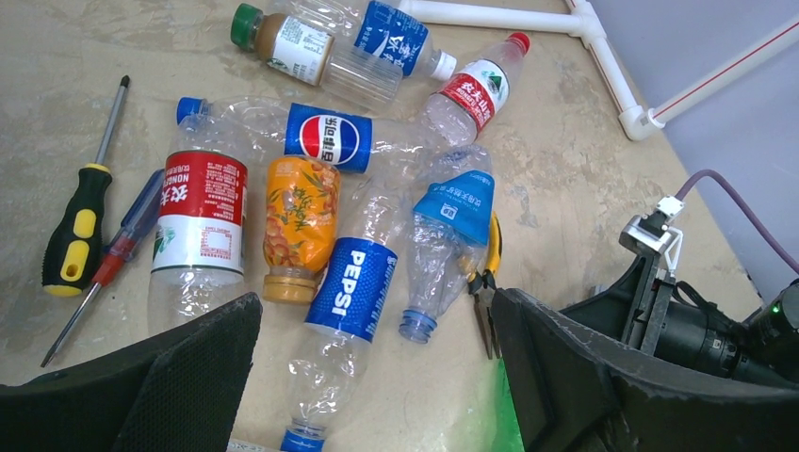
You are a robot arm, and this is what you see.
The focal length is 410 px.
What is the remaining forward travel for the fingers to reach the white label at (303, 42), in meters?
0.313 meters
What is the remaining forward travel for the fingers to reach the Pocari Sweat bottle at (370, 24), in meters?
0.359 meters
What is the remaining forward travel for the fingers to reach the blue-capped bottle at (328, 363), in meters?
0.051 meters
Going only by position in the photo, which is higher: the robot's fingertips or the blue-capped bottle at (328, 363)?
the robot's fingertips
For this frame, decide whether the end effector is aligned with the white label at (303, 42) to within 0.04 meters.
no
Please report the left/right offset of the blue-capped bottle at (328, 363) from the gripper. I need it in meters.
left: 0.052 meters
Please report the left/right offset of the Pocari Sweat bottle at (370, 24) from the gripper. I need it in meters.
left: 0.029 meters
